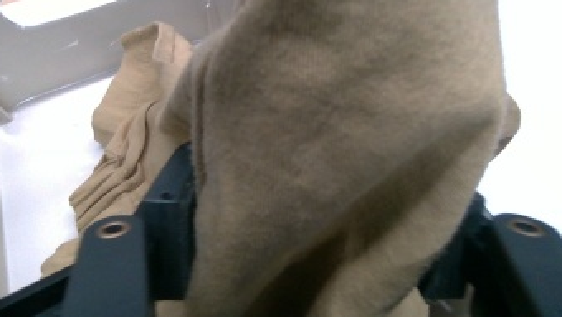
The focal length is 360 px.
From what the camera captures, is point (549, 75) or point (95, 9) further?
point (549, 75)

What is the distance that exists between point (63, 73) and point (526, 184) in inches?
12.09

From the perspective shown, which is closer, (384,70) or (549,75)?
(384,70)

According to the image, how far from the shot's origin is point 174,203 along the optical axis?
0.07 m

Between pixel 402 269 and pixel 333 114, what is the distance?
33mm

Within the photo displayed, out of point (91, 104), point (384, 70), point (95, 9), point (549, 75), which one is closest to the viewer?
point (384, 70)

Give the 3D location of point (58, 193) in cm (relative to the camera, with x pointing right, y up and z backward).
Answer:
(-13.4, -2.1, -20.8)

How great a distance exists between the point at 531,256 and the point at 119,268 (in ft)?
0.23

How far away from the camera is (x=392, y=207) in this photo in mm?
68

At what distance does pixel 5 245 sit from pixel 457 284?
223 mm

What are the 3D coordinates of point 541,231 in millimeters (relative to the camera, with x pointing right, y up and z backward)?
(50, -14, -72)

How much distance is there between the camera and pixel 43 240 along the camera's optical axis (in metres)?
0.19

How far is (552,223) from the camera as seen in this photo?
0.687 ft

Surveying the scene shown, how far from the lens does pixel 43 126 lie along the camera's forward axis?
23.2cm

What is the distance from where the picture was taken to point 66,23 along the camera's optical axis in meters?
0.22

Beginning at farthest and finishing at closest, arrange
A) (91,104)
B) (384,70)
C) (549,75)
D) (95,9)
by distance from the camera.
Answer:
(549,75) → (91,104) → (95,9) → (384,70)

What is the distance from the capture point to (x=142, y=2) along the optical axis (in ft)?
0.75

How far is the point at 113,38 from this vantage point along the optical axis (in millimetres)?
238

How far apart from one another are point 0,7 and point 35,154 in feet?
0.29

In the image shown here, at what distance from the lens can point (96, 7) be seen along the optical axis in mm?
218

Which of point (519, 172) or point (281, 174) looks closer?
point (281, 174)

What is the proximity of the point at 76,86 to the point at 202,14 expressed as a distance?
0.10 m

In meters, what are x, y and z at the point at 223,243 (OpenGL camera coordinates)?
(-0.011, -0.017, -0.071)
